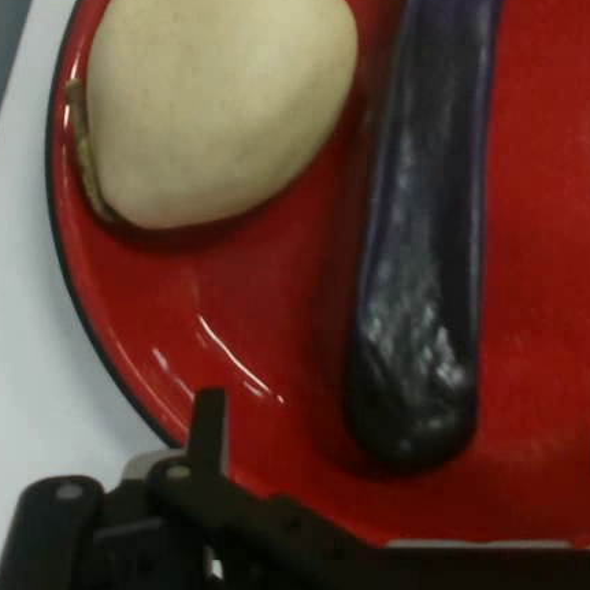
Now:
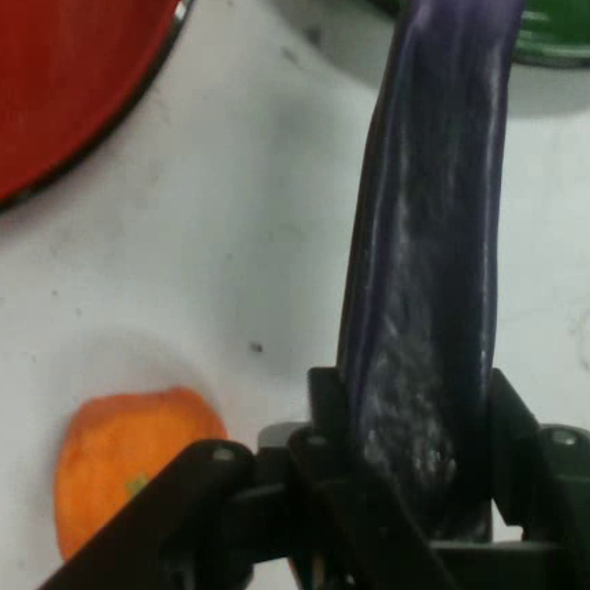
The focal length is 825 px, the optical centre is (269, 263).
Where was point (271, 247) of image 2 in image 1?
out of view
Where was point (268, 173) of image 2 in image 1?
out of view
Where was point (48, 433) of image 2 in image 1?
out of view
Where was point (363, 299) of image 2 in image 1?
moved
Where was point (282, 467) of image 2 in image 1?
on the gripper
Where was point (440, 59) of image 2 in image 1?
moved
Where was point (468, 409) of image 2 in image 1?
moved
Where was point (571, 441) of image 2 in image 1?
on the gripper
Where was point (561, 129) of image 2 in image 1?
out of view
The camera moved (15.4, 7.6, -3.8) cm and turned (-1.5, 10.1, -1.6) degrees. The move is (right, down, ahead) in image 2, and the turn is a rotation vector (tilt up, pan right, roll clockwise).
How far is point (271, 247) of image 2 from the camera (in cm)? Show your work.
Match in image 1: out of view, so can't triangulate
Depth by eye ≈ 30.1 cm
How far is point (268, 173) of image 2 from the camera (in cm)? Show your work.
Match in image 1: out of view, so can't triangulate
Depth by eye ≈ 30.4 cm
